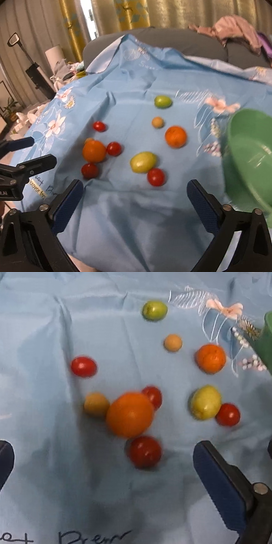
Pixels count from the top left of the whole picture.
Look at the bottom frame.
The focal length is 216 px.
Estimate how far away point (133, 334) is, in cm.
31.2
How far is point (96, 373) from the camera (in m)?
0.26
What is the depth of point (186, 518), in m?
0.15
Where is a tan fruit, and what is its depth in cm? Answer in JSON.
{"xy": [96, 403], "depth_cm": 21.0}
